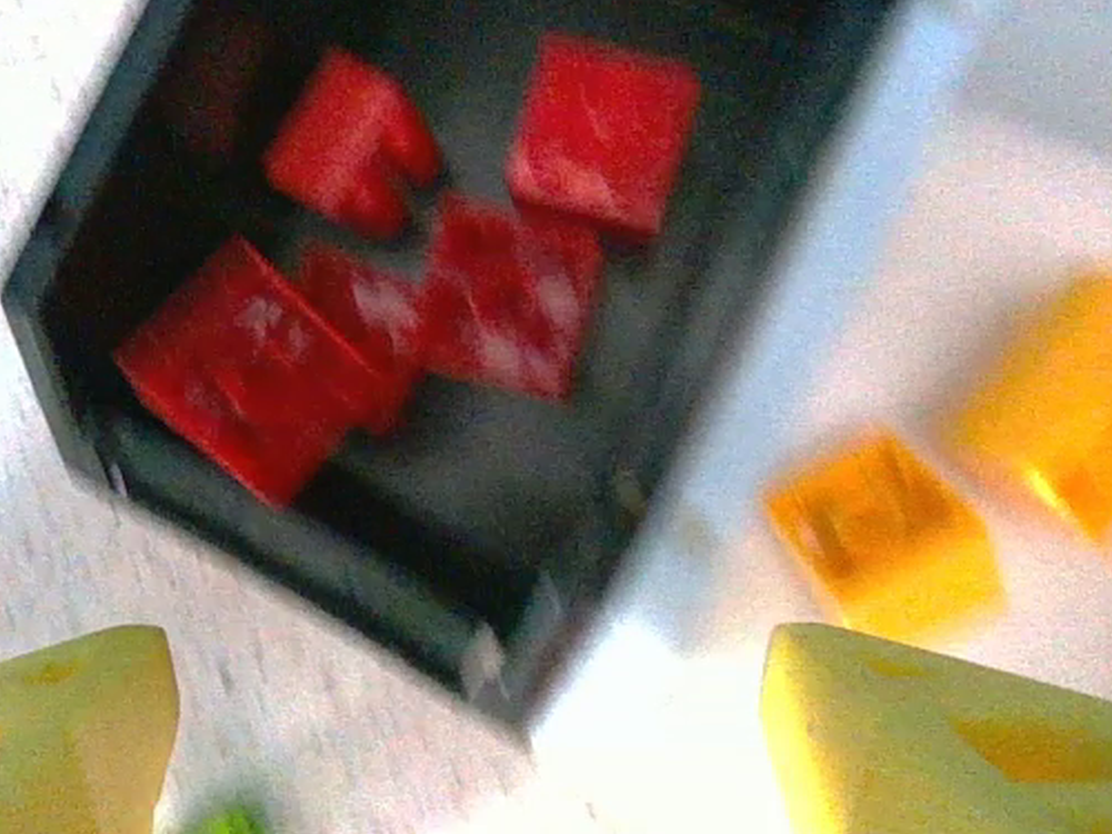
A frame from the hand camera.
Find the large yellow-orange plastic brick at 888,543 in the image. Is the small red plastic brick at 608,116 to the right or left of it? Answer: Left.
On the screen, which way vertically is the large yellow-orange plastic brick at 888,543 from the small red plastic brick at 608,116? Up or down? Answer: Down.
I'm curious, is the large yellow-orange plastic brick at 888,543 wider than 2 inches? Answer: No.
